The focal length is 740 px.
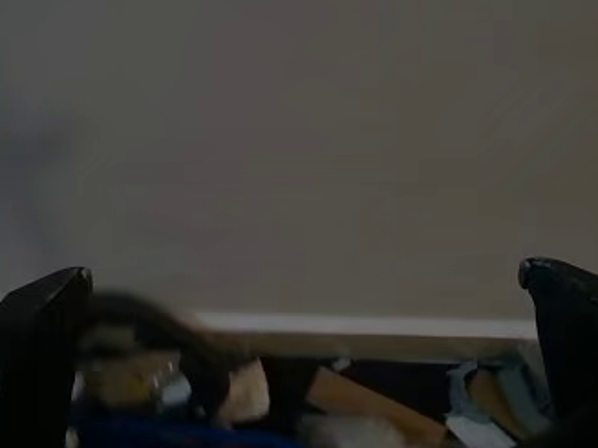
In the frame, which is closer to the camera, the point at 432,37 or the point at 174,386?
the point at 432,37

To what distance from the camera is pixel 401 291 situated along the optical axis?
0.626 metres

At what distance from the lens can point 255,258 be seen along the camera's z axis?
571 mm

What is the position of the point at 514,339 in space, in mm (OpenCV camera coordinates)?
(199, 105, 707)

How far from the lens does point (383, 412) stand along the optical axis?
73.3cm

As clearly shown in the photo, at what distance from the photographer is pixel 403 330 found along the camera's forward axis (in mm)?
695

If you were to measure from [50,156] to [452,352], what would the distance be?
464mm

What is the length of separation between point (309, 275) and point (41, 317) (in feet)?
1.675

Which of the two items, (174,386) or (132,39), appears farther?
(174,386)

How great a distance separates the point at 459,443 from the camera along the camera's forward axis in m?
0.743

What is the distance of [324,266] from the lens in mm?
581

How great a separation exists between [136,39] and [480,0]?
6.48 inches

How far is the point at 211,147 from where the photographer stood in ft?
1.416

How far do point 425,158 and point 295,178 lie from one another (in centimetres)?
8.1

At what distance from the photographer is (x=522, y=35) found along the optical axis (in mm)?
351

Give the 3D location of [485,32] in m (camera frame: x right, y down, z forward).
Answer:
(0.089, -0.093, 0.349)

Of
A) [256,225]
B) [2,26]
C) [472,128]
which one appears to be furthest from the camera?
[256,225]

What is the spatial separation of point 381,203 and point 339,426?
28.8cm

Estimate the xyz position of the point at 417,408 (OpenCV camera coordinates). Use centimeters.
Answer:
(11.7, 18.2, 75.9)

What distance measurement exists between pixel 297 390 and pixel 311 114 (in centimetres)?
42.4

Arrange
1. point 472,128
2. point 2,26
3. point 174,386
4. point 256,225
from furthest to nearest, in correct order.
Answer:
point 174,386 → point 256,225 → point 472,128 → point 2,26

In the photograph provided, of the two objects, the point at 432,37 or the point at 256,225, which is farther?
the point at 256,225

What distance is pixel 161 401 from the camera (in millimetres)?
720
